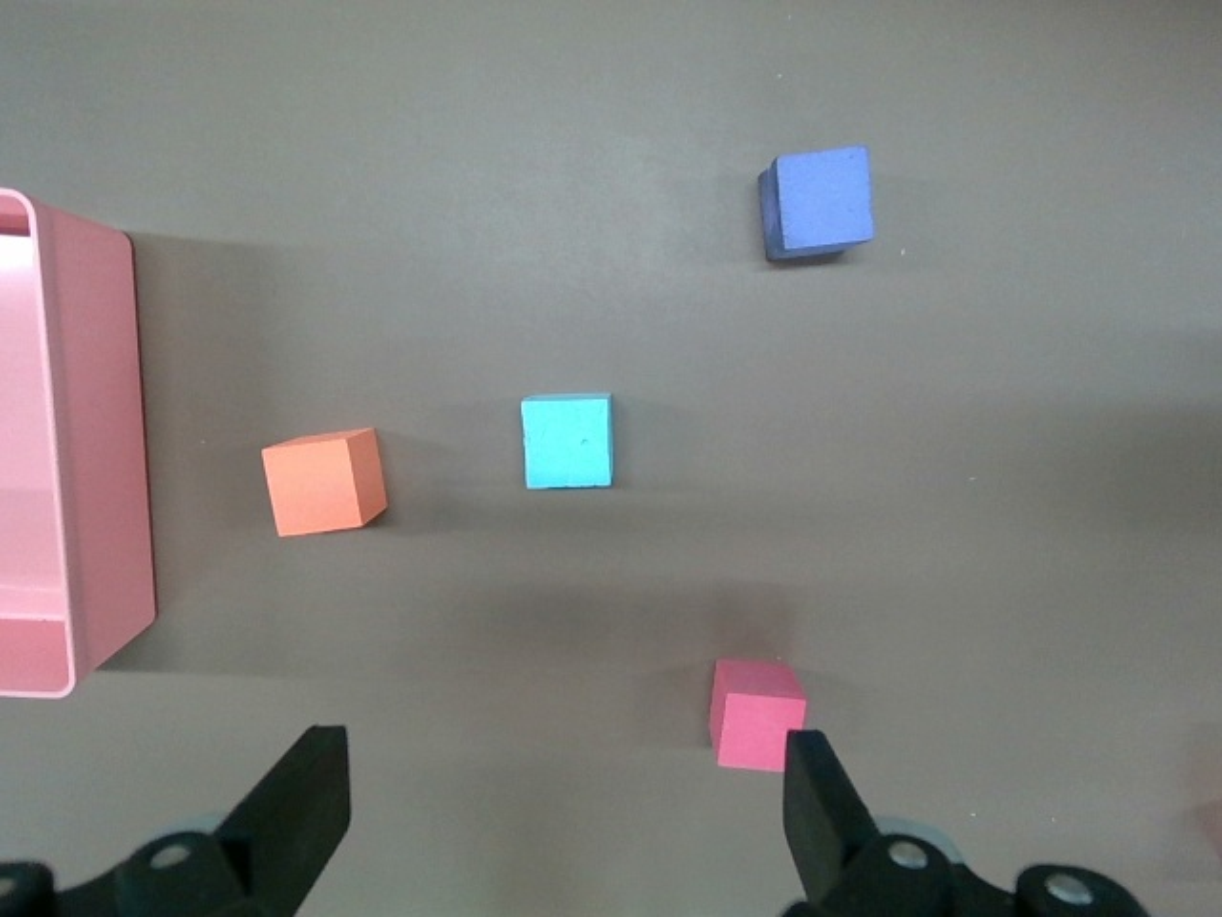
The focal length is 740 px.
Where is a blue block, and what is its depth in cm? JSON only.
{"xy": [566, 428], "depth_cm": 49.6}
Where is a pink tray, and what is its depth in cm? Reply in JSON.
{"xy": [73, 478], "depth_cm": 47.3}
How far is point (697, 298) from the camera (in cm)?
54.1
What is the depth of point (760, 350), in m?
0.547
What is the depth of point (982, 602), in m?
0.581
